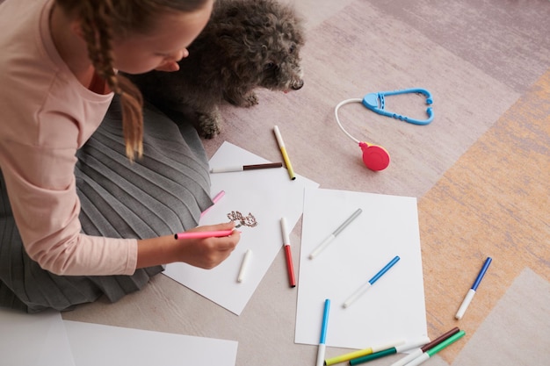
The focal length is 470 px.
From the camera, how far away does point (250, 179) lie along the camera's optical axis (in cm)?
114

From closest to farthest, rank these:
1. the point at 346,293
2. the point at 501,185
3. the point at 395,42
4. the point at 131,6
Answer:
the point at 131,6
the point at 346,293
the point at 501,185
the point at 395,42

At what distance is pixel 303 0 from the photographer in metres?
1.52

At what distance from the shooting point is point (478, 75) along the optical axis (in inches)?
54.7

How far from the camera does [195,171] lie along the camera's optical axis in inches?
40.8

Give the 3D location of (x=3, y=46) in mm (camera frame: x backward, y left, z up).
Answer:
(-669, 388, 195)

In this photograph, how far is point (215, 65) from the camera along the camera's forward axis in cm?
96

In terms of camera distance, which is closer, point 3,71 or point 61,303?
point 3,71

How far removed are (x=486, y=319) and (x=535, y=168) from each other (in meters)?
0.47

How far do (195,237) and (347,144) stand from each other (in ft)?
1.84

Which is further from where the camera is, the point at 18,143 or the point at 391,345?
the point at 391,345

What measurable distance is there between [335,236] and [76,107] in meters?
0.61

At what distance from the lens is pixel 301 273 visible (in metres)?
1.01

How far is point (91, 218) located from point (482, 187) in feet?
3.02

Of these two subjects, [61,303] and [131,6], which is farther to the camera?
[61,303]

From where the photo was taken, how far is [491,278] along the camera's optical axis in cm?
104

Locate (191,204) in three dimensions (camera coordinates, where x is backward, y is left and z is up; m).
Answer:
(-1.00, 0.18, -0.05)

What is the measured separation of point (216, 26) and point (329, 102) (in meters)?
0.47

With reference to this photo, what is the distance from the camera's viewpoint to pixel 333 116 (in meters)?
1.27

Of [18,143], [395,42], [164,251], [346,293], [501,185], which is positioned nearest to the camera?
[18,143]

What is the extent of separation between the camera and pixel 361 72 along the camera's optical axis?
137 cm

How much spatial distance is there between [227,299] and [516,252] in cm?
67

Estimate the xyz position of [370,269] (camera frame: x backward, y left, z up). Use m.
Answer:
(-1.02, -0.21, -0.19)
